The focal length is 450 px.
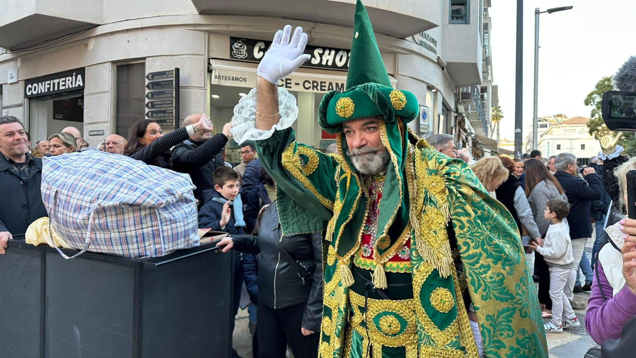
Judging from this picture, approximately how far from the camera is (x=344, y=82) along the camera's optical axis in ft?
32.4

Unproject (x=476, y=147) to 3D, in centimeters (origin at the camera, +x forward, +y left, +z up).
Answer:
(3378, -1200, 238)

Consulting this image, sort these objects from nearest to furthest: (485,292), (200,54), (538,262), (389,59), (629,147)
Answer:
1. (485,292)
2. (538,262)
3. (200,54)
4. (389,59)
5. (629,147)

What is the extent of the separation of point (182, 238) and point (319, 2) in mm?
7179

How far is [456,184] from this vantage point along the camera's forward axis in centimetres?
179

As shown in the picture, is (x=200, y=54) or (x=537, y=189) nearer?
(x=537, y=189)

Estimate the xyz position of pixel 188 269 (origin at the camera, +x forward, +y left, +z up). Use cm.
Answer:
(242, 70, -49)

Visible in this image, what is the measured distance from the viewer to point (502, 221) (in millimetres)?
1790

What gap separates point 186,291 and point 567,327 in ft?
14.1

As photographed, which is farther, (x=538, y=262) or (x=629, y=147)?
(x=629, y=147)

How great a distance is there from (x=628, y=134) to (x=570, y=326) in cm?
242

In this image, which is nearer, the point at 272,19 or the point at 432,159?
the point at 432,159

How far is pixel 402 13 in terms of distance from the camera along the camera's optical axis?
29.9 ft

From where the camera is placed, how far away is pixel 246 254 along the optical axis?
12.2 ft

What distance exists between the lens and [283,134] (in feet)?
6.20

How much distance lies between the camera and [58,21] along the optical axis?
9.12m

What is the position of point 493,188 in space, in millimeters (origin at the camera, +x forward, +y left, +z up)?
(4504, -1773, -100)

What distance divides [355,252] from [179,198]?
97 centimetres

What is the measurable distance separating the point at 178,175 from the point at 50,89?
388 inches

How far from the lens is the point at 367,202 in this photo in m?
1.99

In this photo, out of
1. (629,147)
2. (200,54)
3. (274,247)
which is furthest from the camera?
(629,147)

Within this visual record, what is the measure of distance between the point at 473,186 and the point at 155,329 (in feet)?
5.50

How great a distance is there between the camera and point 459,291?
1.83m
